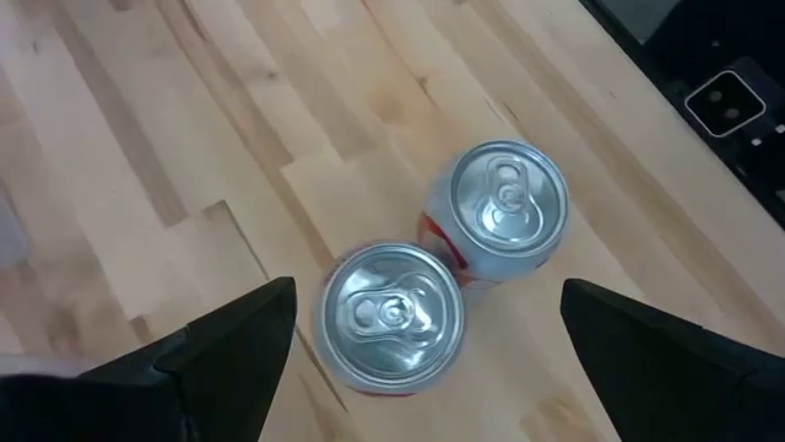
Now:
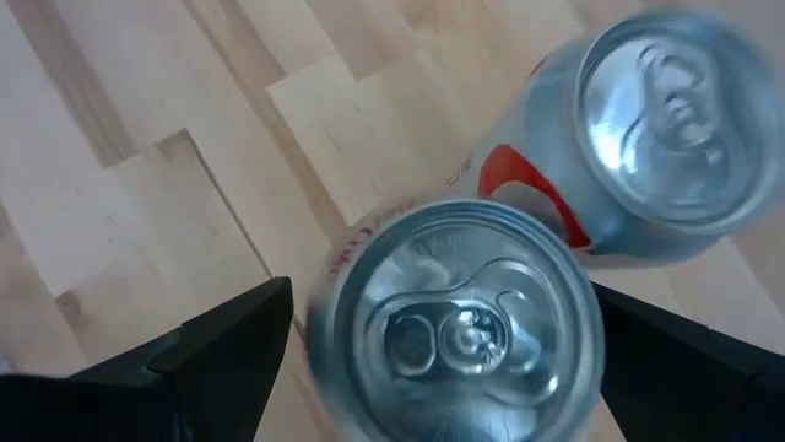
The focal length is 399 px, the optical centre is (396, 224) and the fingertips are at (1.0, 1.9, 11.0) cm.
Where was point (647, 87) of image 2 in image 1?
[490, 180]
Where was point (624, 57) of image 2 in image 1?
[479, 164]
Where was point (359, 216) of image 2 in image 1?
[341, 252]
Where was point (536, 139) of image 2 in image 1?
[436, 210]
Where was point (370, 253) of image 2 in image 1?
[344, 271]
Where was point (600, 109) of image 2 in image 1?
[465, 193]
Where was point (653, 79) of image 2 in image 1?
[492, 175]
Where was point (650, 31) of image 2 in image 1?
[494, 149]
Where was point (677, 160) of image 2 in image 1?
[510, 217]
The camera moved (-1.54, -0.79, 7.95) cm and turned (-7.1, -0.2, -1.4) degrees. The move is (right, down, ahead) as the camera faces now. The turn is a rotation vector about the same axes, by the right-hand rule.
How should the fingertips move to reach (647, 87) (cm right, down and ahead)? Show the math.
In image 1: (490, 180)
Lens distortion: small
Without the rotation = (490, 180) rotated by (7.1, 0.2, 1.4) degrees = (495, 131)
Parallax in x = 495 - 647 = -152 px
Pixels from centre = 495 - 396 = 99 px
Depth = (focal length * move right - pixels from centre * move ahead) / parallax = (399 * (-1.54) - 99 * 7.95) / (-152) = (-614.46 - 787.05) / (-152) = -1401.51 / (-152) = 9.2 cm
Right of the camera = (x - centre x) * depth / focal length = (647 - 396) * 9.2 / 399 = 5.8 cm
Down from the camera = (y - centre y) * depth / focal length = (87 - 224) * 9.2 / 399 = -3.2 cm
From the fingertips = (right, down, depth) - fingertips = (5.8, -3.2, 9.2) - (1.0, 1.9, 11.0) = (4.8, -5.1, -1.8) cm
Would closing now pinch that exact spot? no
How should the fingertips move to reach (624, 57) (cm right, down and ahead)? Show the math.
In image 1: (479, 164)
Lens distortion: small
Without the rotation = (479, 164) rotated by (7.1, 0.2, 1.4) degrees = (485, 114)
Parallax in x = 485 - 624 = -139 px
Pixels from centre = 485 - 396 = 89 px
Depth = (focal length * move right - pixels from centre * move ahead) / parallax = (399 * (-1.54) - 89 * 7.95) / (-139) = (-614.46 - 707.55) / (-139) = -1322.01 / (-139) = 9.5 cm
Right of the camera = (x - centre x) * depth / focal length = (624 - 396) * 9.5 / 399 = 5.4 cm
Down from the camera = (y - centre y) * depth / focal length = (57 - 224) * 9.5 / 399 = -4.0 cm
From the fingertips = (right, down, depth) - fingertips = (5.4, -4.0, 9.5) - (1.0, 1.9, 11.0) = (4.4, -5.9, -1.5) cm
Would closing now pinch that exact spot? no
